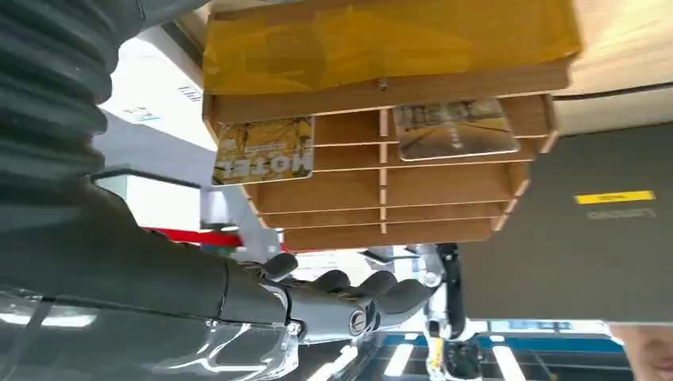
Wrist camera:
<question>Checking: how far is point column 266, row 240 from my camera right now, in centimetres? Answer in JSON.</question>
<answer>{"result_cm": 156.6}</answer>
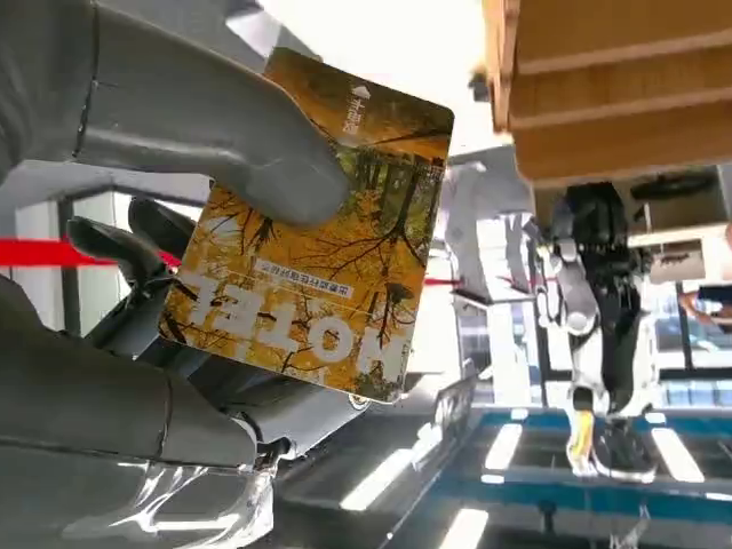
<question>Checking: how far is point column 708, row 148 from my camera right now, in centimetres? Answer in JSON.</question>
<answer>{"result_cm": 22.4}</answer>
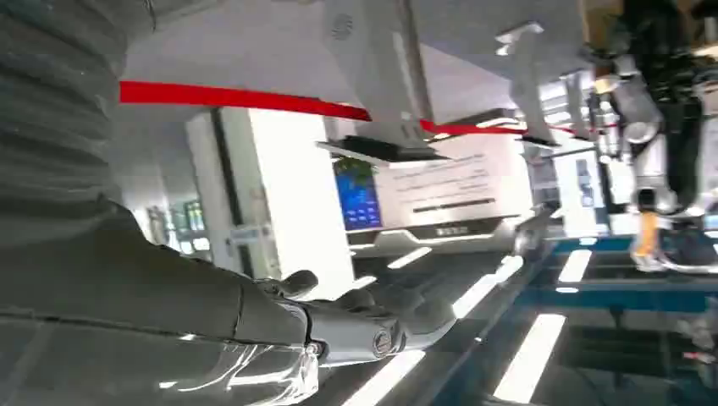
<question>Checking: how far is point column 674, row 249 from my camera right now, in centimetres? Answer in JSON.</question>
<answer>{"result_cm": 162.1}</answer>
